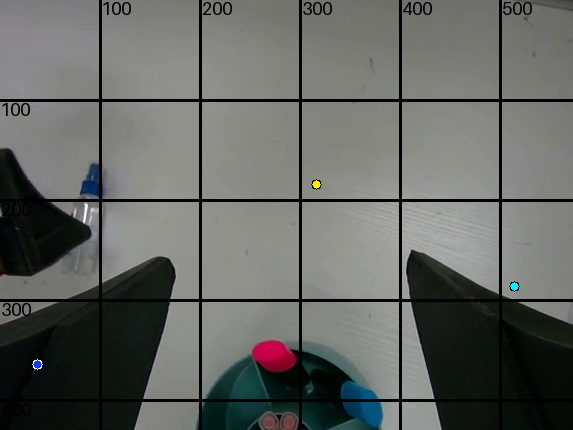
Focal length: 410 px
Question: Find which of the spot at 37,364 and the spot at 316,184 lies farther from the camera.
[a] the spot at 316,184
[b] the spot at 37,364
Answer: a

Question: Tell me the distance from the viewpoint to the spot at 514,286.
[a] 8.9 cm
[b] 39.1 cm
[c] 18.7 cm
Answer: b

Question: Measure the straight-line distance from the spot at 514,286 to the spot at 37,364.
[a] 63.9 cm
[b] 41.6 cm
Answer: b

